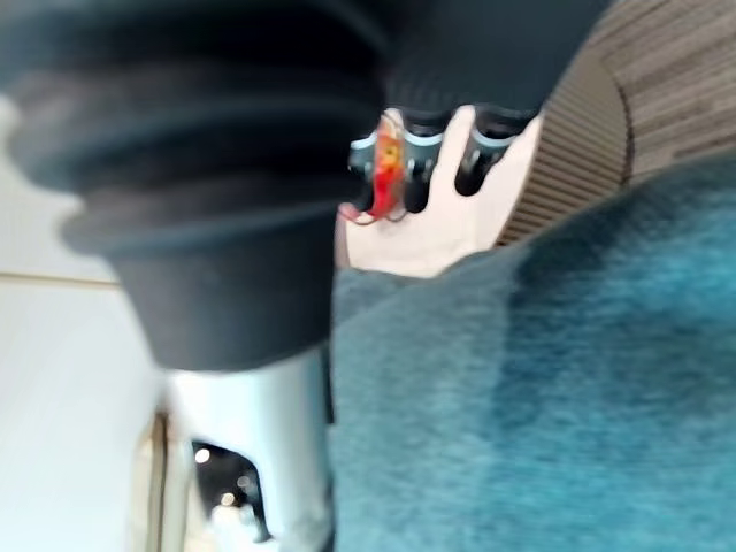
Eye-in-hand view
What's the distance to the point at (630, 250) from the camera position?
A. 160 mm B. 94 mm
B. 94 mm
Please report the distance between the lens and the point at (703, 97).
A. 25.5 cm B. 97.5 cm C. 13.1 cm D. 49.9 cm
D. 49.9 cm
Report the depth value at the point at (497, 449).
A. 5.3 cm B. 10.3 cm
B. 10.3 cm
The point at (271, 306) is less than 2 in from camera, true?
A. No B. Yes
A. No
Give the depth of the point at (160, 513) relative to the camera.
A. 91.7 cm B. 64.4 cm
B. 64.4 cm
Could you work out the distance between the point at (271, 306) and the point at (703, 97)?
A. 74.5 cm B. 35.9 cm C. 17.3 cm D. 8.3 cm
A. 74.5 cm
